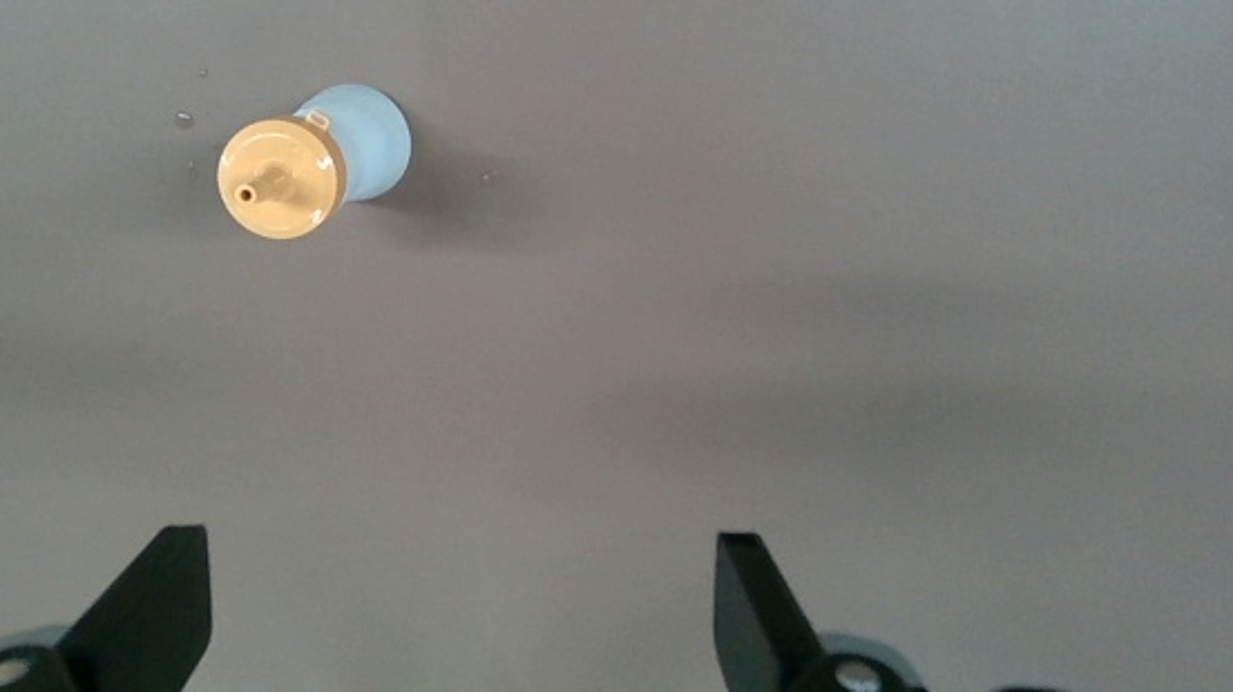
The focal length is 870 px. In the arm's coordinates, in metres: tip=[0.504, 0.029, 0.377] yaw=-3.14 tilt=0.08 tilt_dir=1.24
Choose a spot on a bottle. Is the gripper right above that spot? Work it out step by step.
Bottle: pixel (309, 164)
Where the gripper would land: (518, 214)
Error right in the picture ~ -0.086 m
Error up in the picture ~ 0.050 m
Picture right, in the arm's axes = (cos(yaw), sin(yaw)) = (cos(-3.14), sin(-3.14)) = (-1.000, -0.002)
Picture up, in the arm's axes = (-sin(yaw), cos(yaw)) = (0.002, -1.000)
Move = error right * picture right + error up * picture up = -0.086 * (-1.000, -0.002) + 0.050 * (0.002, -1.000) = (0.086, -0.050) m
Target = tip + move = (0.504, 0.029) + (0.086, -0.050) = (0.590, -0.021) m
Distance to move = sqrt(0.086**2 + (-0.050)**2) = 0.099 m
Lined up (within 0.02 m)? 0.099 >= 0.02, so no
